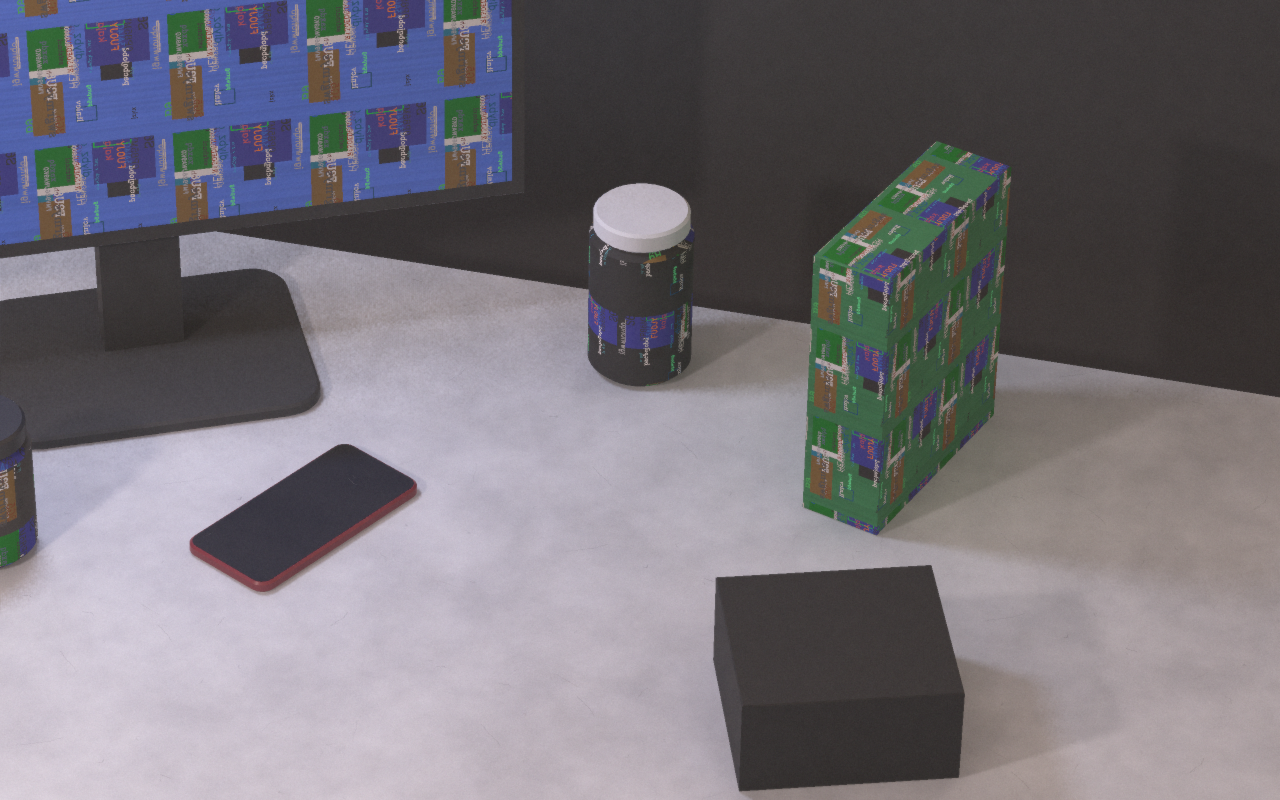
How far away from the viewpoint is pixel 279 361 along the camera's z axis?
3351 millimetres

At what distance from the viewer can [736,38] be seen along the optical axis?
3458 millimetres

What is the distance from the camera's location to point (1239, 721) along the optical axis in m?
3.071

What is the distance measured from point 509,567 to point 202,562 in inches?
7.90

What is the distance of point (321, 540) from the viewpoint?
319.3cm

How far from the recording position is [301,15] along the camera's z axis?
10.586 ft

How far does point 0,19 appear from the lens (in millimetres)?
3172

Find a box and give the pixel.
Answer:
(905, 336)

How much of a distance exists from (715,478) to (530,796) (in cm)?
34.8

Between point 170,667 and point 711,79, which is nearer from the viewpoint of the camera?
point 170,667

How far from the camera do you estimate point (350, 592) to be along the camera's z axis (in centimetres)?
316.3

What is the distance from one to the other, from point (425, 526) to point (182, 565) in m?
0.163

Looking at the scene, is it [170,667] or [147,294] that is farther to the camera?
[147,294]

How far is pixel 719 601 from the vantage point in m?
3.058

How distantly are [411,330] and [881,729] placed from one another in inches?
22.44

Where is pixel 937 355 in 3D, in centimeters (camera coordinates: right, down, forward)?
(19.6, -2.9, 320.7)

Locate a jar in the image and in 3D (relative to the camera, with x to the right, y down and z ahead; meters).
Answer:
(640,285), at (0.000, -0.077, 3.294)

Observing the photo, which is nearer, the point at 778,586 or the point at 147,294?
the point at 778,586

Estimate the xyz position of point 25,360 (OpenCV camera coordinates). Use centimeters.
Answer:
(-42.2, -2.7, 334.8)
